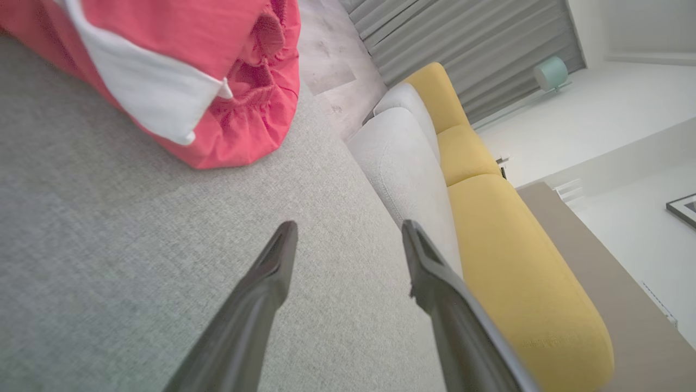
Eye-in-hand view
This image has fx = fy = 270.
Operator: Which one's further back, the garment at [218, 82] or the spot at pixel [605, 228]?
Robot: the spot at pixel [605, 228]
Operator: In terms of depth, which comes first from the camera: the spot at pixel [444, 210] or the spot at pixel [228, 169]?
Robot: the spot at pixel [228, 169]
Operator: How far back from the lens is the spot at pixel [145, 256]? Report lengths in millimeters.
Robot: 124 mm
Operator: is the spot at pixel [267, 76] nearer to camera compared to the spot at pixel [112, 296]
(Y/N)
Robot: N
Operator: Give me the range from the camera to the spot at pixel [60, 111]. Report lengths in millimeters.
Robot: 114 mm
